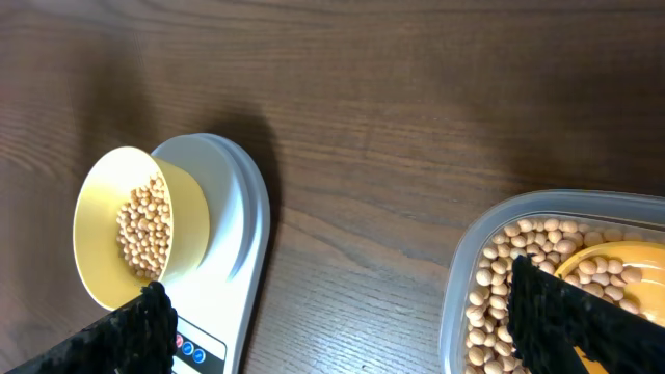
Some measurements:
- Do I correct left or right to get aligned with the scale @ <211, 294>?
- Left.
- Do I correct left or right to get aligned with the pale yellow bowl @ <121, 171>?
- Left.
- Ignoring left-right and up-down, how far ahead of the fingers along the gripper's pointing direction is the pale yellow bowl @ <121, 171> in centimetres?
- 17.7 cm.
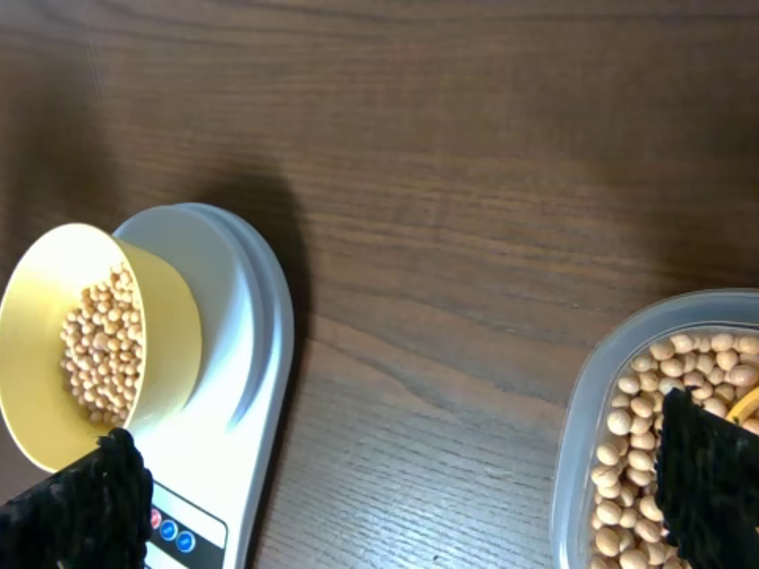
- Do I correct left or right to get aligned with the scale @ <204, 448>?
- Left.
- Do I correct left or right to get aligned with the pale yellow bowl @ <67, 261>?
- Left.
- Ignoring left-right and up-down, how far ahead of the fingers along the gripper's pointing direction is the pale yellow bowl @ <67, 261> in centimetres?
- 17.7 cm.
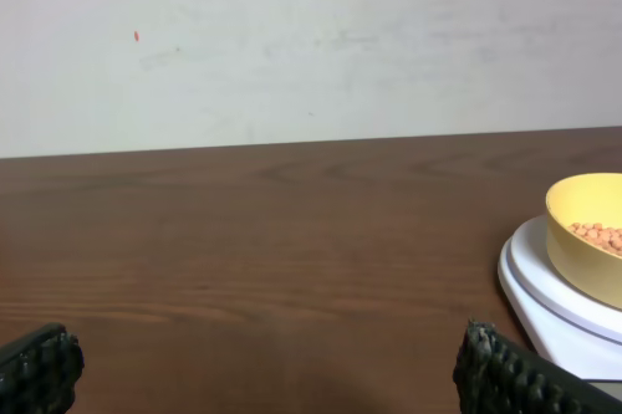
- Do I correct left or right to get aligned with the yellow bowl @ <618, 200>?
- Right.
- Do I correct left or right to get aligned with the white scale @ <601, 342>?
- Right.
- Ignoring left-right and up-down, how far ahead of the fingers along the gripper's pointing direction is the yellow bowl @ <618, 200> in centimetres?
- 20.5 cm.
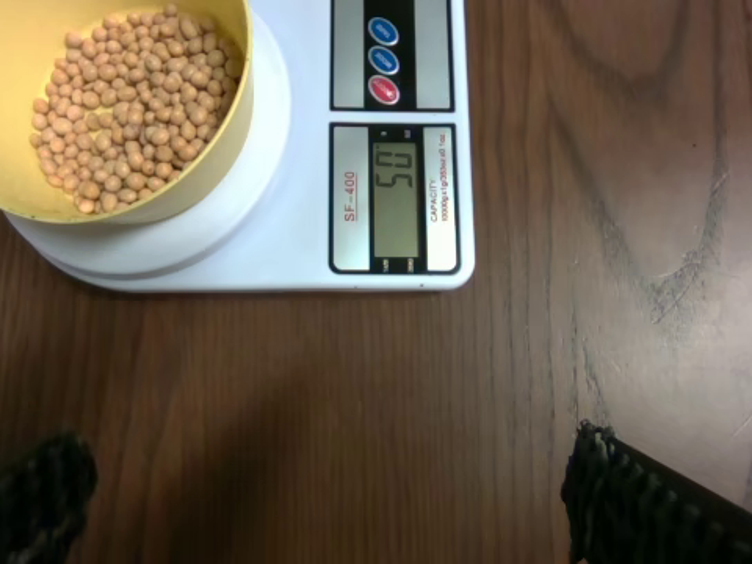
- Do I correct left or right to get aligned with the display @ <397, 177>?
- Right.
- Ignoring left-right and up-down, how far ahead of the fingers along the gripper's pointing direction is the scale @ <334, 212> in centimetres?
- 13.6 cm.
